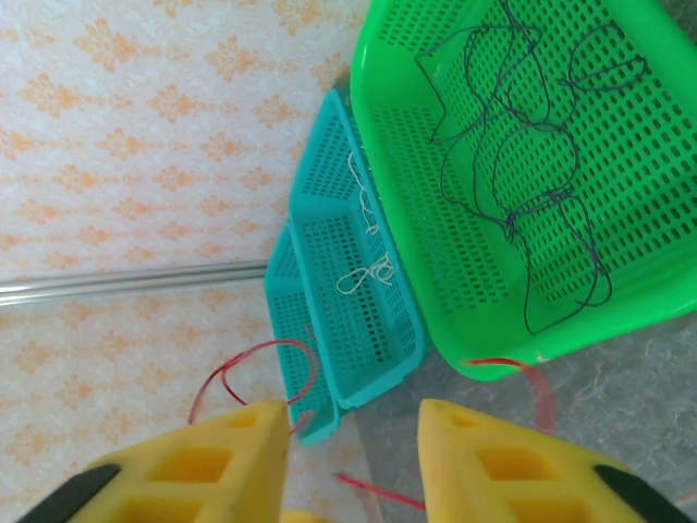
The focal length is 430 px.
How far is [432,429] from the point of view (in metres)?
0.079

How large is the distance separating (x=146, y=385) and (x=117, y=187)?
1.178ft

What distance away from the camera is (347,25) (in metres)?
0.479

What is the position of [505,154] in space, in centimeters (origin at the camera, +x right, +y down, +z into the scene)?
(14.5, -9.8, 40.1)

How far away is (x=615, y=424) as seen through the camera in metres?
0.332

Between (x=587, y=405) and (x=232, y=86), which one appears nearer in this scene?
(x=587, y=405)

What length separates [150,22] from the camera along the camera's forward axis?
419 millimetres

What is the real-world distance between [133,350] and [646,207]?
31.47 inches

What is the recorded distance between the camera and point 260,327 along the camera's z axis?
0.879 m

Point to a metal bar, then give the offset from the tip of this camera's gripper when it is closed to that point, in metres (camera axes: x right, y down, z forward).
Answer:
[109,286], offset (-0.455, 0.017, 0.696)

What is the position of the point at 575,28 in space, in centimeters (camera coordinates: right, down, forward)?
(17.3, -17.8, 32.8)

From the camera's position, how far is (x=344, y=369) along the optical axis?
0.600 m

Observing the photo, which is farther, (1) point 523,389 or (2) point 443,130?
(2) point 443,130

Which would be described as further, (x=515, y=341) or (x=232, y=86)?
(x=232, y=86)

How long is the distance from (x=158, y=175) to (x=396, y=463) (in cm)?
56.6

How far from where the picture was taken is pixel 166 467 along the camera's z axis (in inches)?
2.64

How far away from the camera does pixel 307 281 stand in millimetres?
654

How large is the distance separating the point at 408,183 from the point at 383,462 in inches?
19.53
